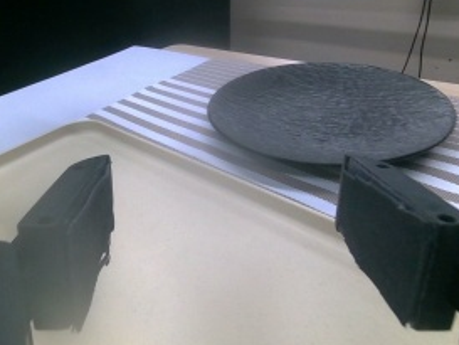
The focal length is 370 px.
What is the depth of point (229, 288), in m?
0.197
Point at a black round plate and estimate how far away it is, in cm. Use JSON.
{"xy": [310, 113], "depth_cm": 35.0}
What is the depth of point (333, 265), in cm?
20.2
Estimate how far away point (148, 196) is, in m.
0.275
